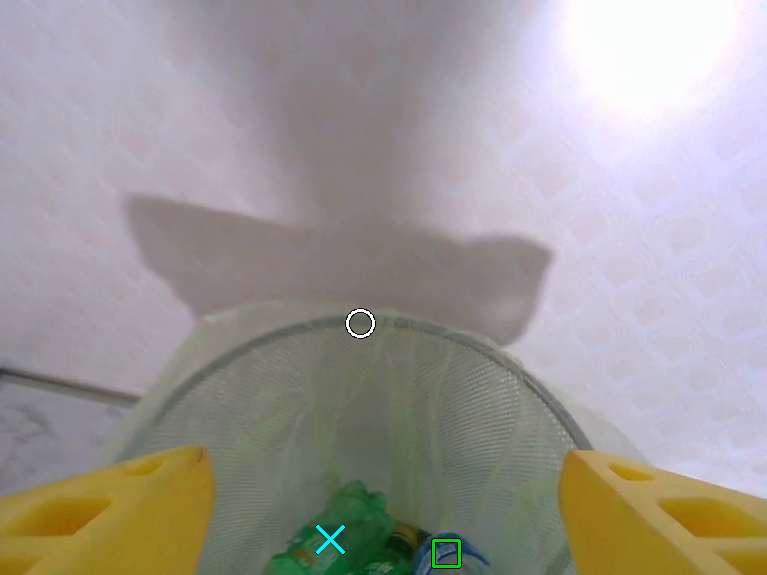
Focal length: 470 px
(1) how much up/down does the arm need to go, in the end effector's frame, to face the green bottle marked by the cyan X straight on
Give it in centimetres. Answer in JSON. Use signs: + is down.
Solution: {"down_cm": 27.4}
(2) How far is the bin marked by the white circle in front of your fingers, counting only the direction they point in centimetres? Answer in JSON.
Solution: {"result_cm": 22.9}
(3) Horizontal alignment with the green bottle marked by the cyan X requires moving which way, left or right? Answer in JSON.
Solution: {"result": "left"}
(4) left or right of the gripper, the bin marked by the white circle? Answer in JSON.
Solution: {"result": "left"}
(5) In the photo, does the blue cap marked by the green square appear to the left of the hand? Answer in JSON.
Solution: {"result": false}
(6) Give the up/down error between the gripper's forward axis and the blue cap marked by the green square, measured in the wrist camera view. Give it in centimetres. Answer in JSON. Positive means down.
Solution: {"down_cm": 27.8}
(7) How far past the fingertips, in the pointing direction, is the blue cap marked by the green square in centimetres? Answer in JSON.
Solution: {"result_cm": 18.6}
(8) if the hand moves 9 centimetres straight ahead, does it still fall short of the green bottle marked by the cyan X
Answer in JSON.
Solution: {"result": true}
